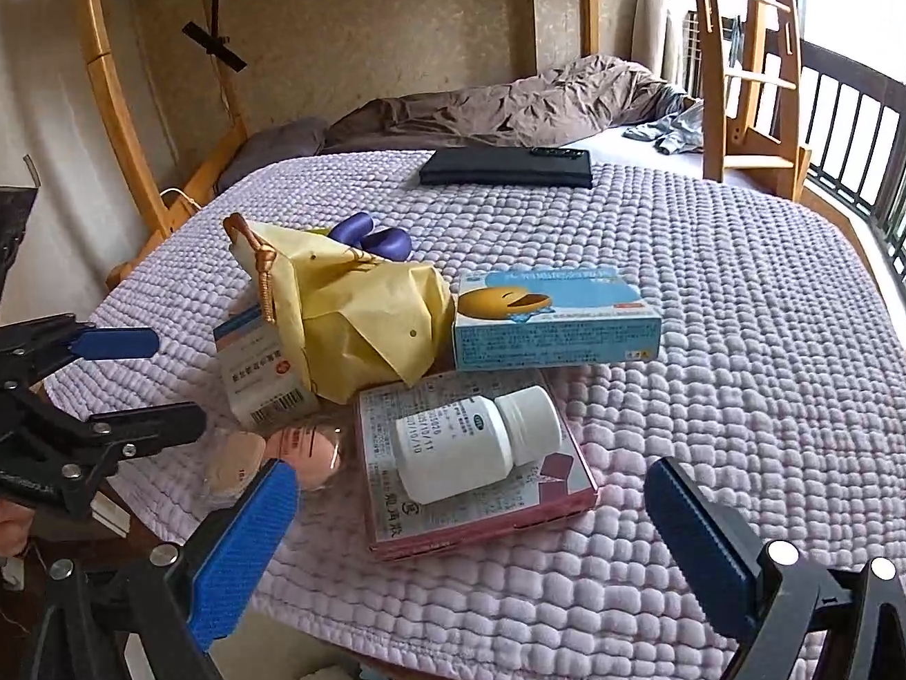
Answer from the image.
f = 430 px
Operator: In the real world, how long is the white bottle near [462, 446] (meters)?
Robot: That's around 0.056 meters.
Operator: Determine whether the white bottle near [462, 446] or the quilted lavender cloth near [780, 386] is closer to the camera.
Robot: Closer: the white bottle
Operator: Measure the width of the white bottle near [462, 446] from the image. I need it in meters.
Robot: The white bottle near [462, 446]: about 0.029 meters.
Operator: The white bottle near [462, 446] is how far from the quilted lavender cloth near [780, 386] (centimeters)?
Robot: About 18.0 centimeters, straight-line.
